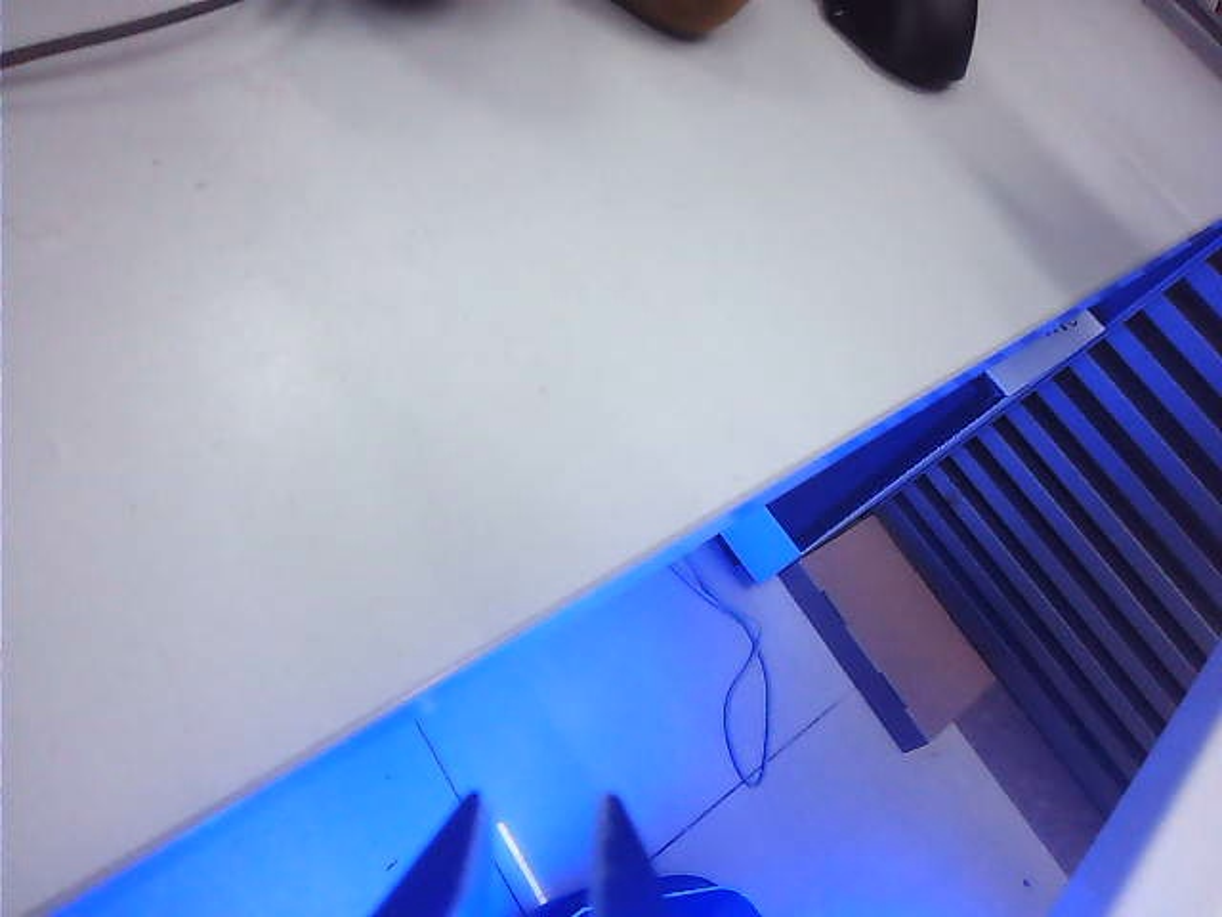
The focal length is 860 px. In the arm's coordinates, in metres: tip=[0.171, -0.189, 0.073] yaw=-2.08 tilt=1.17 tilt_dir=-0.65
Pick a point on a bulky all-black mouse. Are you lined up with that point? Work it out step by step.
Bulky all-black mouse: at (919, 39)
Where the gripper would land if it went straight down: (451, 898)
Offset right in the picture ≈ 0.133 m
Offset up in the picture ≈ 0.304 m
Picture right, in the arm's axes = (cos(yaw), sin(yaw)) = (cos(-2.08), sin(-2.08)) = (-0.487, -0.873)
Picture up, in the arm's axes = (-sin(yaw), cos(yaw)) = (0.873, -0.487)
Move = offset right × picture right + offset up × picture up = 0.133 × (-0.487, -0.873) + 0.304 × (0.873, -0.487) = (0.201, -0.264) m
Target = tip + move = (0.171, -0.189) + (0.201, -0.264) = (0.372, -0.453) m
Length of the move = √(0.201² + (-0.264)²) = 0.332 m
Lined up (within 0.02 m)? 0.332 ≥ 0.02, so no
